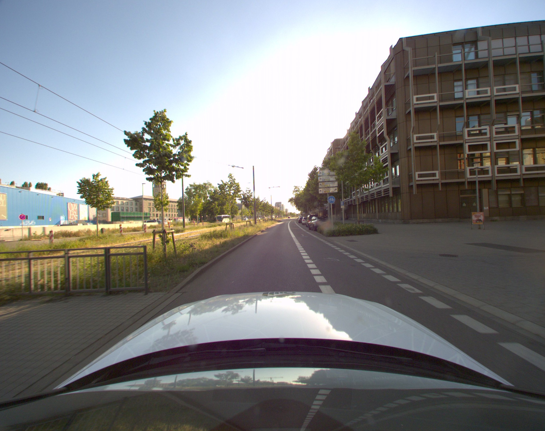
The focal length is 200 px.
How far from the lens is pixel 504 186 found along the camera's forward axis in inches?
856

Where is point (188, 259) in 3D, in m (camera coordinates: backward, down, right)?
(-6.50, 1.41, -2.81)

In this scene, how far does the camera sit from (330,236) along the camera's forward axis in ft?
52.4

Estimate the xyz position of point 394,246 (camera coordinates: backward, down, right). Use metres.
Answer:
(-9.48, 1.47, 5.52)

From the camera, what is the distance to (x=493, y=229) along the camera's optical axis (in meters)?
14.1

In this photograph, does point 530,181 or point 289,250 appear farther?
point 530,181

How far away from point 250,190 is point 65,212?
53.3m

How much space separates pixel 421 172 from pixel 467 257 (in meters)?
18.8

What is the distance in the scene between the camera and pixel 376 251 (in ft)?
27.0

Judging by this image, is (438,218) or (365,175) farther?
(438,218)

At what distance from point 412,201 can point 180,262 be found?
24778 millimetres

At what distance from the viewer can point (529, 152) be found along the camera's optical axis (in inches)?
860

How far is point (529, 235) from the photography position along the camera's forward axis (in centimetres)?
1088

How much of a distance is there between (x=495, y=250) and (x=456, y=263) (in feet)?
10.0

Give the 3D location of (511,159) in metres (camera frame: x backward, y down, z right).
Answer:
(-21.81, -5.79, 25.19)

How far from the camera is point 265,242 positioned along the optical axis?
12040 mm

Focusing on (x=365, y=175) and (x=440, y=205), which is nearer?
(x=365, y=175)

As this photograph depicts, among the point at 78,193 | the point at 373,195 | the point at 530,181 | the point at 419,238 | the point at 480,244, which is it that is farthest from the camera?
the point at 373,195

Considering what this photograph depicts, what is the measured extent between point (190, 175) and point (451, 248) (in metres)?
10.8

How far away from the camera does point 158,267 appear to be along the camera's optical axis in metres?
5.86

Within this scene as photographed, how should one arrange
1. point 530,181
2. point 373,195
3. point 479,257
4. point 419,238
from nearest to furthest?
point 479,257 → point 419,238 → point 530,181 → point 373,195

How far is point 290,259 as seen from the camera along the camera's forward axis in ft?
23.3

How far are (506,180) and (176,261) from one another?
32.0 metres
